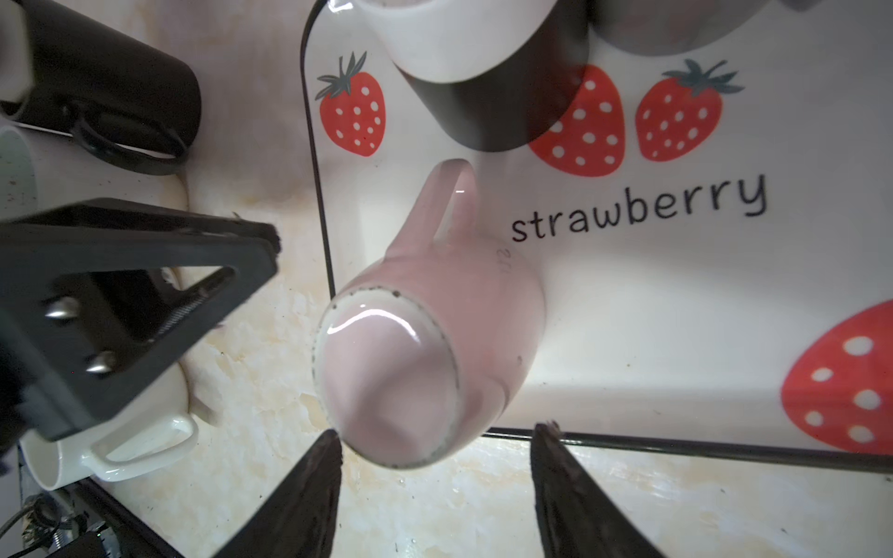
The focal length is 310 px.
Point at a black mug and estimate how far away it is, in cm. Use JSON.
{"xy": [113, 91], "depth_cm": 22.5}
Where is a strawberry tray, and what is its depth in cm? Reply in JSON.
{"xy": [696, 215], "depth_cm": 14.3}
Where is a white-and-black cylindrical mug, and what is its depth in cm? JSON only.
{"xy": [488, 59], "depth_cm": 10.2}
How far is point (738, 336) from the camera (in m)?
0.140
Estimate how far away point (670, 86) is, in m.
0.144
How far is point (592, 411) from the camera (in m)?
0.166
